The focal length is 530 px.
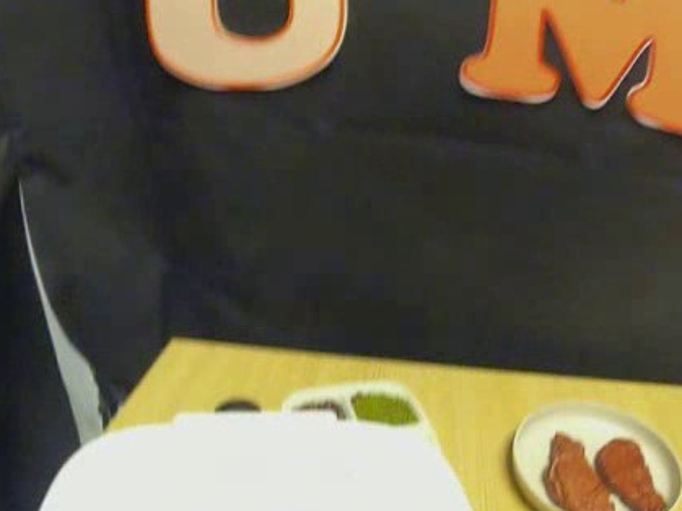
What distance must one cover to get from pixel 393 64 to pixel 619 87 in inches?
10.15

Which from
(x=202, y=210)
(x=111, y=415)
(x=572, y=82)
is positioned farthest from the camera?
(x=111, y=415)

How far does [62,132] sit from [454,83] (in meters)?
0.600

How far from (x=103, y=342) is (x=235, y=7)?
2.322ft

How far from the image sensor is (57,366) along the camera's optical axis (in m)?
0.954

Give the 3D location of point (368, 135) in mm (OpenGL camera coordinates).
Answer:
(34, 162, -604)

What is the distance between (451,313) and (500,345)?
0.082 metres

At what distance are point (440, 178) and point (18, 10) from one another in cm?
72.0

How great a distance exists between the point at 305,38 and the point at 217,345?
0.501m

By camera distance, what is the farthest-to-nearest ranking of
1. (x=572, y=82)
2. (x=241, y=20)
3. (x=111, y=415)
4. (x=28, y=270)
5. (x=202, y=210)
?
(x=111, y=415) → (x=28, y=270) → (x=202, y=210) → (x=241, y=20) → (x=572, y=82)

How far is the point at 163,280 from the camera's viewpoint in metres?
0.841

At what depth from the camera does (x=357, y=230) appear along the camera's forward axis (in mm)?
650

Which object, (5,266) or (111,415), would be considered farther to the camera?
(111,415)

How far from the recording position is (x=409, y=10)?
0.546 m

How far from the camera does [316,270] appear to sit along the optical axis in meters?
0.687

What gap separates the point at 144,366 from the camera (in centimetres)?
91.9

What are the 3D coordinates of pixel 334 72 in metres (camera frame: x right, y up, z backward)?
(-0.004, 0.252, -0.594)

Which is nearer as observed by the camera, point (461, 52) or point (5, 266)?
point (461, 52)

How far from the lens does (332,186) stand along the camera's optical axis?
63.9 cm

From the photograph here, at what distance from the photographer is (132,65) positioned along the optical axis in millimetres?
702

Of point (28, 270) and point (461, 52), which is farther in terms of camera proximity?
point (28, 270)

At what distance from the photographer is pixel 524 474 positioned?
45.6 cm

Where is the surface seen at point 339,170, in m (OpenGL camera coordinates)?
(-0.001, 0.119, -0.629)
